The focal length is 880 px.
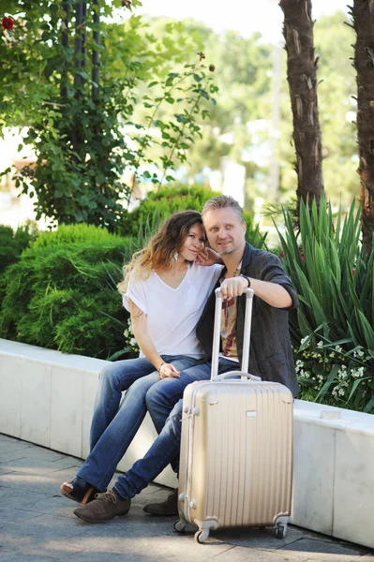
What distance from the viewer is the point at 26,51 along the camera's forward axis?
7645mm

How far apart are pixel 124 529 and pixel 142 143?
457 centimetres

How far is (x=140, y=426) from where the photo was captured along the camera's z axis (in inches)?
169

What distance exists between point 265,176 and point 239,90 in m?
7.12

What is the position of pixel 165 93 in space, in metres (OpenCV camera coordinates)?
(-0.19, -1.64, 7.70)

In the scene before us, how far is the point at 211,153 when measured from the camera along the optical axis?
129 feet

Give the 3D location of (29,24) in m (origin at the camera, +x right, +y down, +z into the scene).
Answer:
(-1.29, -2.11, 7.24)

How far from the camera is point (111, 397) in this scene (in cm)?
409

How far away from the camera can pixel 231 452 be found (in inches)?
137

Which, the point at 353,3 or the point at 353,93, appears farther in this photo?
the point at 353,93

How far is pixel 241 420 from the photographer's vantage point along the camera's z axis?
346cm

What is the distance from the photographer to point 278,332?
153 inches

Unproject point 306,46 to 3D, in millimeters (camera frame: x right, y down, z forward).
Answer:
(843, -1662, 6238)

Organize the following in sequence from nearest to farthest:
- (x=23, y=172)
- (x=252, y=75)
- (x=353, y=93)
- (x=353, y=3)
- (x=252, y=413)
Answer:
(x=252, y=413) < (x=353, y=3) < (x=23, y=172) < (x=353, y=93) < (x=252, y=75)

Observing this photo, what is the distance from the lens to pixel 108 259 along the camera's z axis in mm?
5754

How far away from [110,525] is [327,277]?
1709 mm

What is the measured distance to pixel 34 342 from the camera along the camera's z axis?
5719mm

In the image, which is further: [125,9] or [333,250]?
[125,9]

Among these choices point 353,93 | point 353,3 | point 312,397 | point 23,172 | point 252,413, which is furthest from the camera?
point 353,93

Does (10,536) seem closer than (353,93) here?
Yes

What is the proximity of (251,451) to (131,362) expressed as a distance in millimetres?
948

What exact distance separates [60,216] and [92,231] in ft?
3.59

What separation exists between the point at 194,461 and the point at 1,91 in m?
4.49
